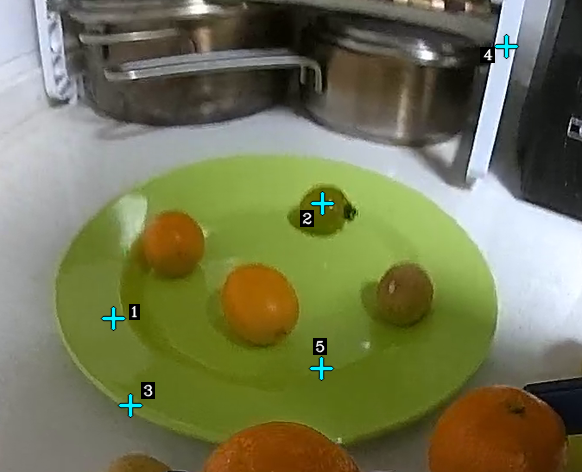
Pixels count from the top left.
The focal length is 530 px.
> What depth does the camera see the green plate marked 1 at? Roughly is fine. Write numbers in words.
Nine inches
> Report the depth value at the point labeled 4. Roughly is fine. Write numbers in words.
Twelve inches
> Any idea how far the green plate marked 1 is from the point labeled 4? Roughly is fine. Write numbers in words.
Eleven inches
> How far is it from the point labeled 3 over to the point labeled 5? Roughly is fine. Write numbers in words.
Three inches
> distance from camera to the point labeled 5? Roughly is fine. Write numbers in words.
Nine inches
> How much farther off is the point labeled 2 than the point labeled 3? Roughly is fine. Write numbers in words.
Four inches
